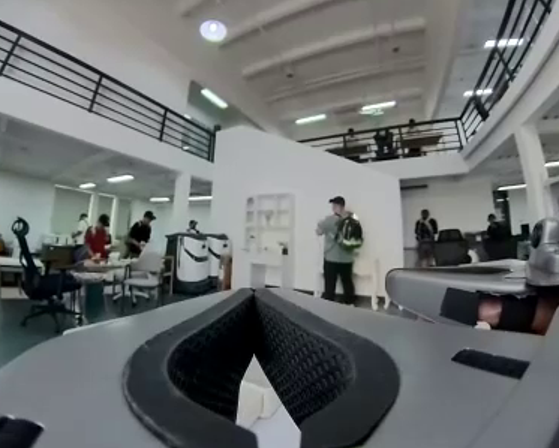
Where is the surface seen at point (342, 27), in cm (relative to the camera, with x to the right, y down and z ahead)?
(172.4, -468.3, 423.9)

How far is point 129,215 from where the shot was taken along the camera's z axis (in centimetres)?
707.9

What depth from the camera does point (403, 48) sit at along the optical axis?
4.690m

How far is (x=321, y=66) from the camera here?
5.526 metres

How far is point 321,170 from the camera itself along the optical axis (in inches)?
158.09

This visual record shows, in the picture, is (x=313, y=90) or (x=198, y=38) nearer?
(x=198, y=38)

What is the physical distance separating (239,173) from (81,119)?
3.078 m

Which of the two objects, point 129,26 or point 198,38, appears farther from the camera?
point 198,38

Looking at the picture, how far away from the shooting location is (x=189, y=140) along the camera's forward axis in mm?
4642

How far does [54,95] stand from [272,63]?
17.204ft

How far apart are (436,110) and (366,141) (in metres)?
2.898

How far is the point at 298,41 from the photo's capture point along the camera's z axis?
4657 mm

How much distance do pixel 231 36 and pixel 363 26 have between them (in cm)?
332.6

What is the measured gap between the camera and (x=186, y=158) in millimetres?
4193

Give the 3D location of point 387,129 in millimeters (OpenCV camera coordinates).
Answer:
(2667, -2174, 4976)

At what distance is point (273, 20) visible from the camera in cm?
382.3
